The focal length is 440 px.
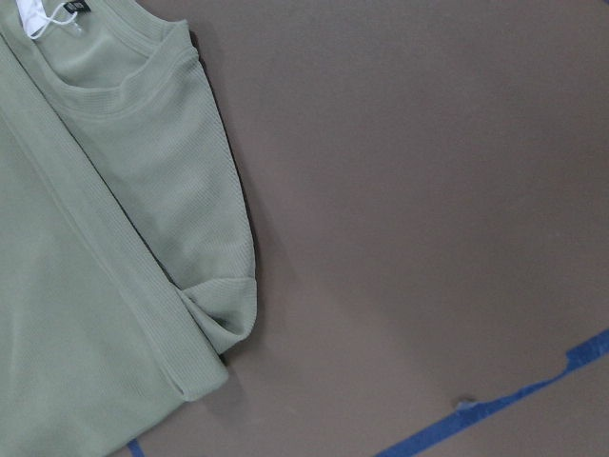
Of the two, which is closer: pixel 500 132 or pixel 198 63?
pixel 500 132

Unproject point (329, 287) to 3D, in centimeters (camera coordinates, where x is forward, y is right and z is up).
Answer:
(26.3, 1.4, -3.6)

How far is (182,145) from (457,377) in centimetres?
21.8

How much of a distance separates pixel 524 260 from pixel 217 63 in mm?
217

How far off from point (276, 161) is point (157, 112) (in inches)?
3.59

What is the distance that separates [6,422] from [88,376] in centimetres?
8.2

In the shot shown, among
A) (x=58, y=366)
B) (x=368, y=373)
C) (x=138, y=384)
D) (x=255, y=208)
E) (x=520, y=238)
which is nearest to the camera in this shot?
(x=520, y=238)

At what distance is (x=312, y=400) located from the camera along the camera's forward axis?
267 mm

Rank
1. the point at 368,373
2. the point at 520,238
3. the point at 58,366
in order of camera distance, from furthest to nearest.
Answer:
the point at 58,366, the point at 368,373, the point at 520,238

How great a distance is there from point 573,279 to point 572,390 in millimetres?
57

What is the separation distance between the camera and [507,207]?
23.0 cm

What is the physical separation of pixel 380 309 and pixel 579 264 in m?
0.104

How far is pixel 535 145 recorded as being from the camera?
0.740 ft

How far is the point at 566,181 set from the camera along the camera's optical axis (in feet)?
0.727

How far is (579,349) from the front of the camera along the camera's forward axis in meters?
0.221

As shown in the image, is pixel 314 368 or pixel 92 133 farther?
pixel 92 133

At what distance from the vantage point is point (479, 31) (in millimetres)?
233

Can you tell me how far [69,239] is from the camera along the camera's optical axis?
32.0 cm

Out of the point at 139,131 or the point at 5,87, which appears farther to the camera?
the point at 5,87

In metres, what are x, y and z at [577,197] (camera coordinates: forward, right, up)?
(0.220, 0.136, 0.015)

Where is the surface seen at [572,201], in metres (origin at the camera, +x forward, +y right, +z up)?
(0.221, 0.134, 0.013)

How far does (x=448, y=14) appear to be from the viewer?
238 mm

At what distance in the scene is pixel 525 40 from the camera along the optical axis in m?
0.226
